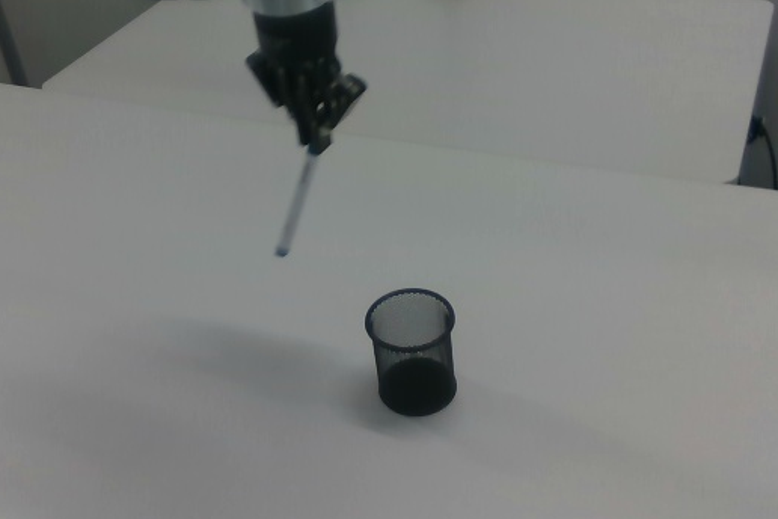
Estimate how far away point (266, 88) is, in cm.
91.2
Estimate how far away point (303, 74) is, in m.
0.85
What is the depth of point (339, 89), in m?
0.85
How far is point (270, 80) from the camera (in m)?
0.91
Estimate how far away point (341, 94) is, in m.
0.84
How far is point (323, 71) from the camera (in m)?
0.84
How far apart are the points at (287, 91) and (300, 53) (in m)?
0.07
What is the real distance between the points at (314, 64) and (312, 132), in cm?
9.1
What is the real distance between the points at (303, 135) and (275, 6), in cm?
18.4
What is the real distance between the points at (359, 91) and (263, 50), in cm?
9.7
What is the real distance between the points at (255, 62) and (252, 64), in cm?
0.4
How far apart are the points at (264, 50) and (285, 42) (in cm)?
3.0
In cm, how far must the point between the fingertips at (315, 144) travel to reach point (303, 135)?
1.8
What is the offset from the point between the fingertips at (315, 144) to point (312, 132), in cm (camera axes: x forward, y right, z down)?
-3.0, -0.3, -1.1
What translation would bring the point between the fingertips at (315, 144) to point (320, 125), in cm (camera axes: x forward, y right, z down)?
-3.7, 0.5, -1.6
